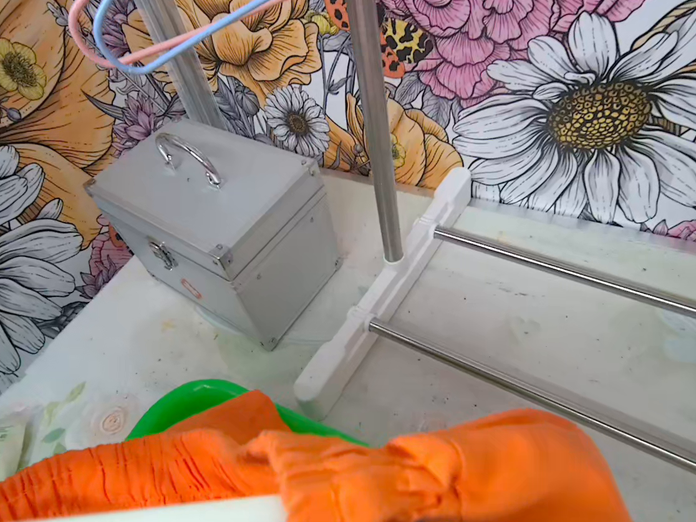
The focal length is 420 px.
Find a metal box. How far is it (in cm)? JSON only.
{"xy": [212, 202], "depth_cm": 44.9}
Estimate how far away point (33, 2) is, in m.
0.513
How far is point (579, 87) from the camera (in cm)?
47.4
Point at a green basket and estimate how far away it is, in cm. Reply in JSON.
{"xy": [196, 397], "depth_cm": 39.6}
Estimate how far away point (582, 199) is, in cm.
57.2
